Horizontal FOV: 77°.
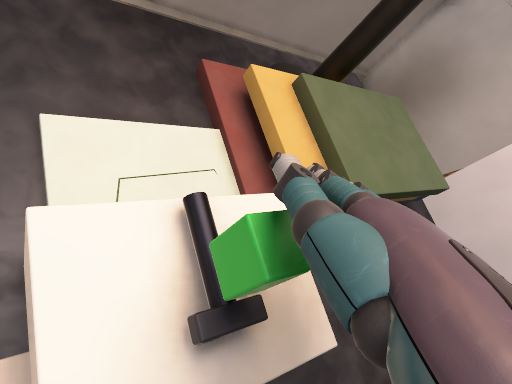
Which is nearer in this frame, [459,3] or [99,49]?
[99,49]

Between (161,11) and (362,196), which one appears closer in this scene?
(362,196)

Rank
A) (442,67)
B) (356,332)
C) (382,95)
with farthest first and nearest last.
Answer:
(442,67) → (382,95) → (356,332)

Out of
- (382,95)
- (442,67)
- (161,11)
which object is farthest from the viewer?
(442,67)

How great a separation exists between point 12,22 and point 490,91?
2.504 meters

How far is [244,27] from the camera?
194.1 centimetres

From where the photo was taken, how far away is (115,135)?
358 mm

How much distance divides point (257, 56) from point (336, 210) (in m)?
0.561

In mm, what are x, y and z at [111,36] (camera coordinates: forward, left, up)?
(441, 198, 213)

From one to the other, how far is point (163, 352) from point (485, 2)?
2755 millimetres

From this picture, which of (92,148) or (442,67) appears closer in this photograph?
(92,148)

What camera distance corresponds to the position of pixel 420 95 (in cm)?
241.5

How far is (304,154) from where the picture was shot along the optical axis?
42.2 centimetres

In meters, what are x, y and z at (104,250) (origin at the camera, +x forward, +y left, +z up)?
(0.198, 0.093, -0.036)

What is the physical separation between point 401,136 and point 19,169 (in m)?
0.538

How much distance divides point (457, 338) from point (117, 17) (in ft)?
1.780

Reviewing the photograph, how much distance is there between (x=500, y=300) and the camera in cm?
7.6

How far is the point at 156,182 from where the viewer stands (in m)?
0.359

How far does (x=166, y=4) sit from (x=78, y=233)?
180.2cm

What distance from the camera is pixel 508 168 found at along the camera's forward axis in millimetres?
1133

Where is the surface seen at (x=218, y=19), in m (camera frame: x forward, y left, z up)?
(1.834, 0.214, 0.983)

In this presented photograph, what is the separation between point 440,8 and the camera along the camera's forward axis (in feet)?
7.482

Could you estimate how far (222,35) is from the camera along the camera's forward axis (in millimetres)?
586
